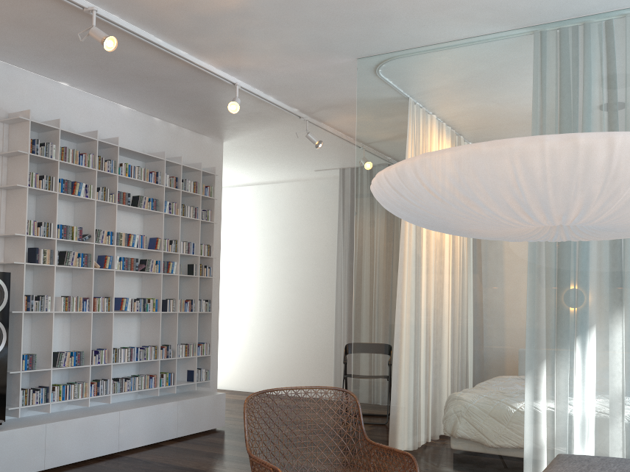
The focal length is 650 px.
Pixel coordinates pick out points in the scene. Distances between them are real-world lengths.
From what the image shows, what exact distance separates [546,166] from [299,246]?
653 cm

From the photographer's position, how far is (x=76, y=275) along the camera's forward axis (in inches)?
197

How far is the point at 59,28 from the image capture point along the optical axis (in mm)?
4051

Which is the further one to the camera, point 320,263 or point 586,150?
point 320,263

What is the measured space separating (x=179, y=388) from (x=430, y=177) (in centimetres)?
442

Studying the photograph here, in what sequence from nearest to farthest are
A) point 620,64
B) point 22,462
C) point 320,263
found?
point 620,64 → point 22,462 → point 320,263

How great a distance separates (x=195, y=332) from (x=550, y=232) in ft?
12.9

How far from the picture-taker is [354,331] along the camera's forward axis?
13.7ft

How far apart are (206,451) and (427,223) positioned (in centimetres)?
330

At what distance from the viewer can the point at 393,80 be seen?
4.23m

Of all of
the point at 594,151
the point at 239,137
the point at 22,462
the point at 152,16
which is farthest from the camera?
the point at 239,137

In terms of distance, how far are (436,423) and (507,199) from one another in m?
2.18

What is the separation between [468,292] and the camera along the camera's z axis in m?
3.83

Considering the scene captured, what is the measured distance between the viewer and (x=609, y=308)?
3430 millimetres

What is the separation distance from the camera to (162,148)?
19.5ft

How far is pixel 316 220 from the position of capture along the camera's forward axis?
826 cm

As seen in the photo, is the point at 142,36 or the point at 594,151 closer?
the point at 594,151

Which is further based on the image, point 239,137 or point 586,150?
point 239,137

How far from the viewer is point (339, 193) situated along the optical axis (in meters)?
7.72

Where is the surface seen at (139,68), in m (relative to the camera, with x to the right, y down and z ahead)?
(-1.23, -1.17, 4.69)

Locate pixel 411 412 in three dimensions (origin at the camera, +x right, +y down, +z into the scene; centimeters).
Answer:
(59, 108, 393)

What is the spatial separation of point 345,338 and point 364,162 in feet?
11.9

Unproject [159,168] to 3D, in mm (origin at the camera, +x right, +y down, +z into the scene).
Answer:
(-1327, -570, 5655)
